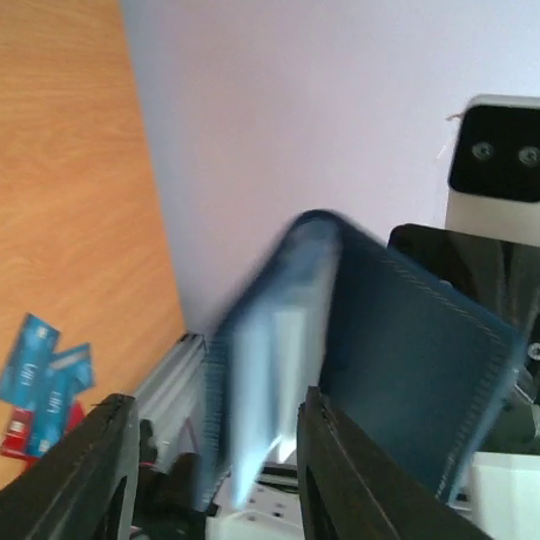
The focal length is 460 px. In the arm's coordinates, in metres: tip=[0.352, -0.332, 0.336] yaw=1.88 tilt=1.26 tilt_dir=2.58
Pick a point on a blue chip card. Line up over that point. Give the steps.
Blue chip card: pixel (15, 387)
Spot straight below the gripper: left of the picture
Error right in the picture ≈ 0.254 m
Error up in the picture ≈ -0.023 m
Picture right, in the arm's axes = (cos(yaw), sin(yaw)) = (cos(1.88), sin(1.88)) = (-0.304, 0.953)
Picture up, in the arm's axes = (-sin(yaw), cos(yaw)) = (-0.953, -0.304)
Move = error right * picture right + error up * picture up = 0.254 * (-0.304, 0.953) + (-0.023) * (-0.953, -0.304) = (-0.055, 0.249) m
Target = tip + move = (0.352, -0.332) + (-0.055, 0.249) = (0.297, -0.083) m
Length of the move = sqrt((-0.055)^2 + 0.249^2) = 0.255 m
Lined up before moving (within 0.02 m)? 0.255 >= 0.02, so no
